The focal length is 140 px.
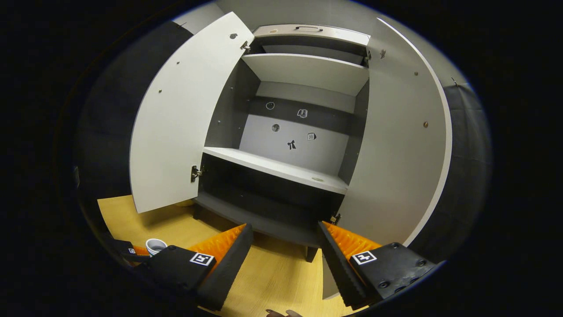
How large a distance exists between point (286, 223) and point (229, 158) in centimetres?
34.2

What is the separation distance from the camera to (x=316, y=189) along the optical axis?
0.627m

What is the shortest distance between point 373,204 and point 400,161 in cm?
10.5

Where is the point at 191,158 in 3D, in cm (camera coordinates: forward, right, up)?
(37.7, -28.7, 1.3)

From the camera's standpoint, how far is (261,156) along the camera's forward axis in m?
0.643

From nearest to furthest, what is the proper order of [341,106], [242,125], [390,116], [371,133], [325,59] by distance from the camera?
[390,116]
[371,133]
[325,59]
[341,106]
[242,125]

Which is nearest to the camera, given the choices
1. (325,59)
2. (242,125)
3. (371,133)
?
(371,133)

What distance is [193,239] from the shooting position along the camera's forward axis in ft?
1.289

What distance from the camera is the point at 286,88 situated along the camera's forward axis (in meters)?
0.596

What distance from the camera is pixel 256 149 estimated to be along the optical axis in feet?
2.125

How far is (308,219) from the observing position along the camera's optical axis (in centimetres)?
55.7

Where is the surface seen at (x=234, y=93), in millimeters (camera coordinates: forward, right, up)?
(476, -192, 312)

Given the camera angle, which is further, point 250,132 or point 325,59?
point 250,132

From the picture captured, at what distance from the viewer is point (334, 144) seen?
57.0cm

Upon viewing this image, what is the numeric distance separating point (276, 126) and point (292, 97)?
0.596 ft

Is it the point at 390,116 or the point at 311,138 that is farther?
the point at 311,138

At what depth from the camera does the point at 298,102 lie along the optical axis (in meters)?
0.588

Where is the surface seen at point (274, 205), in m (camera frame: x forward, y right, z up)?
(0.608, -0.039, -0.224)

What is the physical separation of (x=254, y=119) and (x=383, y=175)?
1.953 feet

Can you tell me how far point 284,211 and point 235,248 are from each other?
1.700 feet

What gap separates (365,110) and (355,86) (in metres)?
0.182

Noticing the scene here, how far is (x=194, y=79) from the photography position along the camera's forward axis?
263mm

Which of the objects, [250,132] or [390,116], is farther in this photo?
[250,132]
